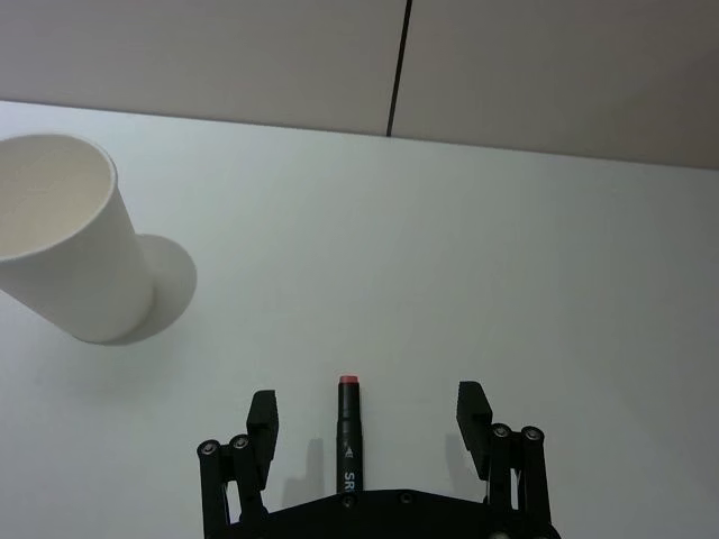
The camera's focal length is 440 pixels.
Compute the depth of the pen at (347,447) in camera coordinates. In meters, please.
0.285 m
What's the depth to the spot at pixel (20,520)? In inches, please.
10.6 in
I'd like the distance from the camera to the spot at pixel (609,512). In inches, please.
11.9 in
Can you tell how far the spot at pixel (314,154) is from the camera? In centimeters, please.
46.5 cm
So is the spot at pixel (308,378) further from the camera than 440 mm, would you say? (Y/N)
N
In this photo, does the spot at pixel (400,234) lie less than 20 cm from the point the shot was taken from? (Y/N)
N
